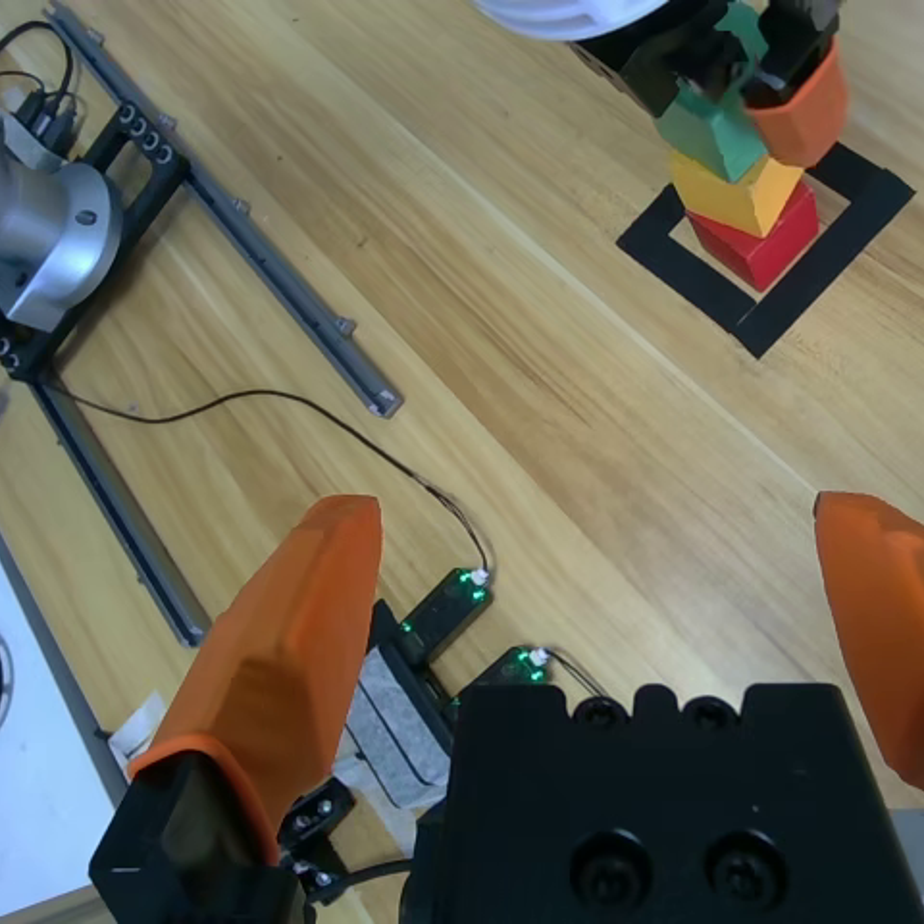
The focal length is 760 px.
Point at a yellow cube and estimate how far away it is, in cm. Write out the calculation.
Location: (747, 203)
Opposite edges: (671, 166), (784, 204)
Span in the image = sqrt((784 - 671)^2 + (204 - 166)^2) = 119 px
Physical span: about 5.0 cm
Distance from the camera = focal length * physical span / span in the image = 760 * 5.0 / 119 = 31.9 cm
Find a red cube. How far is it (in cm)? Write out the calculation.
Location: (755, 258)
Opposite edges: (710, 255), (816, 226)
Span in the image = sqrt((816 - 710)^2 + (255 - 226)^2) = 110 px
Physical span: about 5.0 cm
Distance from the camera = focal length * physical span / span in the image = 760 * 5.0 / 110 = 34.5 cm
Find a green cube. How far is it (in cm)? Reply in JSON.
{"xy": [713, 133], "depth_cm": 25.7}
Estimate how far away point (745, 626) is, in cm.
34.2
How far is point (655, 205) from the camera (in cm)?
39.1
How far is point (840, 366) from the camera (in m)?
0.34
